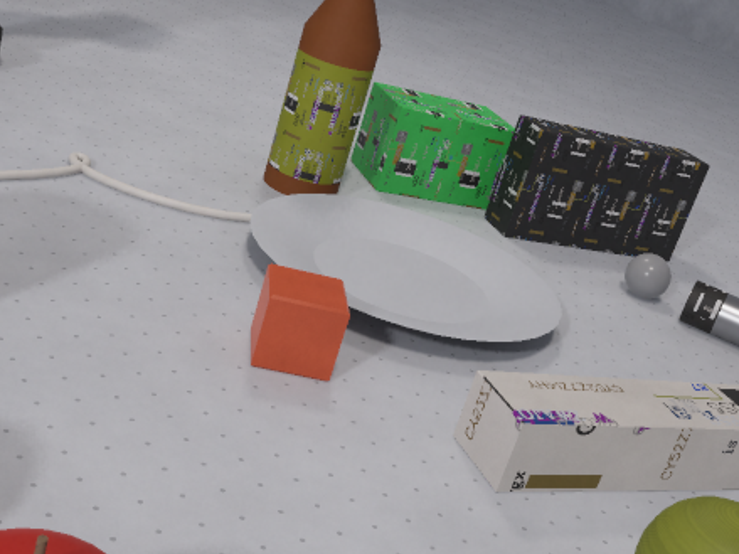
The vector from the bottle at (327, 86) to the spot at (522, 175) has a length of 18.0 centimeters.
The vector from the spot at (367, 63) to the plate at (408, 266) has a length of 15.6 centimeters.
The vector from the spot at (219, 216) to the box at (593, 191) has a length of 32.3 centimeters.
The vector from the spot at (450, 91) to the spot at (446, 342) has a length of 76.6 centimeters.
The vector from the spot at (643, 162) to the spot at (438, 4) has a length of 141.0 centimeters.
